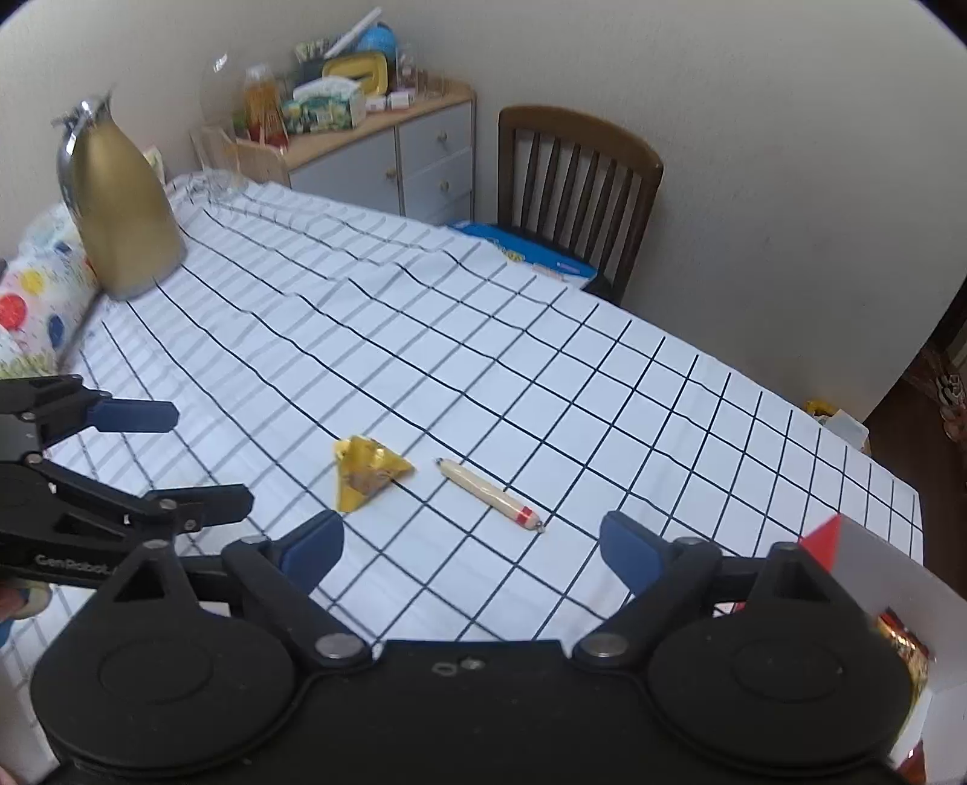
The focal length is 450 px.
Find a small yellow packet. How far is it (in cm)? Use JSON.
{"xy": [367, 464], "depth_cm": 29.2}
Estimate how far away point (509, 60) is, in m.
0.845
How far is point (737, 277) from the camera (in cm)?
93.0
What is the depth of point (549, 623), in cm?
26.4
